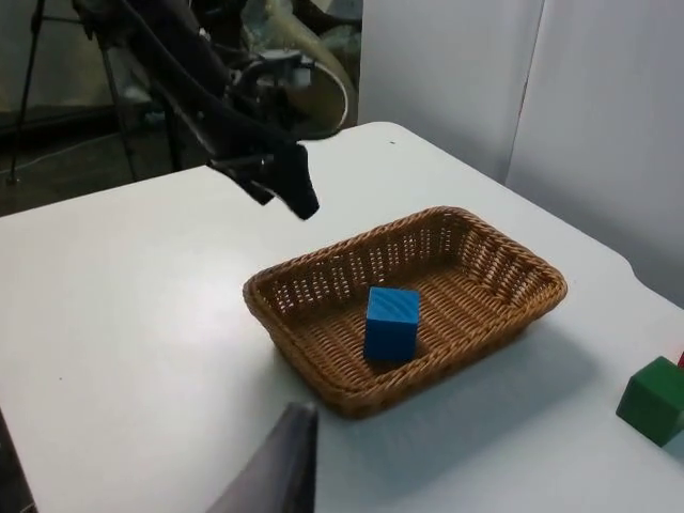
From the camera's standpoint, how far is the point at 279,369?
64.7 centimetres

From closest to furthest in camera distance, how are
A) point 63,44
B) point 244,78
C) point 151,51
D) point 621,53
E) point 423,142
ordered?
point 151,51 → point 244,78 → point 621,53 → point 423,142 → point 63,44

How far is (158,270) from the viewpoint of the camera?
30.10 inches

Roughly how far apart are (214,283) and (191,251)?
0.073 meters

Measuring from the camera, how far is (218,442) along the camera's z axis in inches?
22.51

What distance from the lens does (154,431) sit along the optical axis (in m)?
0.579

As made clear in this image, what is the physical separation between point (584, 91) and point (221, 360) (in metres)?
0.597

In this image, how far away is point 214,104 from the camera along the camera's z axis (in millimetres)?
525

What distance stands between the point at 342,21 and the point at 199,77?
163.3 cm

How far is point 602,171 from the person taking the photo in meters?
0.890

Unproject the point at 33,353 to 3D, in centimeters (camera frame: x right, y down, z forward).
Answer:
(-30.3, 7.7, 64.8)

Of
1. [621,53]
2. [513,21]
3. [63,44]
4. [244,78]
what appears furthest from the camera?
[63,44]

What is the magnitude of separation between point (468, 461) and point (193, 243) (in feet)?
1.418

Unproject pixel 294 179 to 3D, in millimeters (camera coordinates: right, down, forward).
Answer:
(-42, -87, 586)

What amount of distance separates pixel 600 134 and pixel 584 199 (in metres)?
0.097

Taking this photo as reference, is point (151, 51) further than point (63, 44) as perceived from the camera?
No

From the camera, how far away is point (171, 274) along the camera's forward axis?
760 millimetres

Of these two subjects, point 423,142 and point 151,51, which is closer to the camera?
point 151,51

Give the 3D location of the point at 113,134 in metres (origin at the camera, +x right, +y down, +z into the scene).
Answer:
(-0.962, -0.599, 2.783)

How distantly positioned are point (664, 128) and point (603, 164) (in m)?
0.101

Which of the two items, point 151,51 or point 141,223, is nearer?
point 151,51

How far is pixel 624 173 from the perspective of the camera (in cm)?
86.0

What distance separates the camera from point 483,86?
1.029 metres
